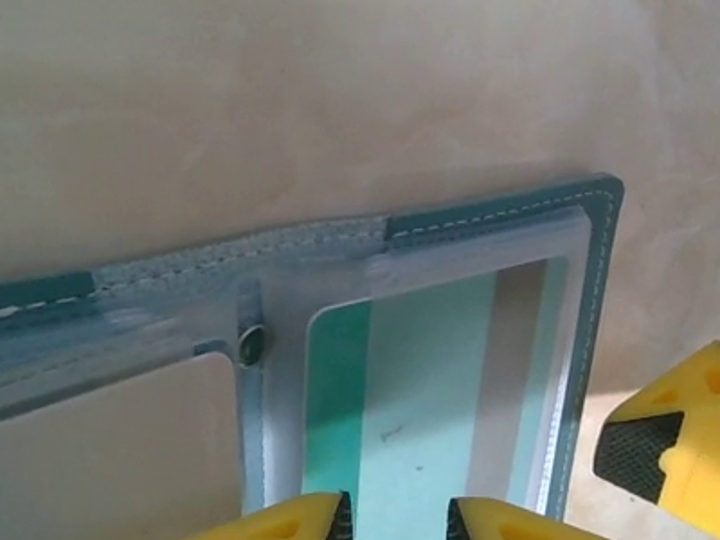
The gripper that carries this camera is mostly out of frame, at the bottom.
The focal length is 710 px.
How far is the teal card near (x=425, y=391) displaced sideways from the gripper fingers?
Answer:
Right: 0.004 m.
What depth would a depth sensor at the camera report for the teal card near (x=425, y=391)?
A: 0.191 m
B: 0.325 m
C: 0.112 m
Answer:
C: 0.112 m
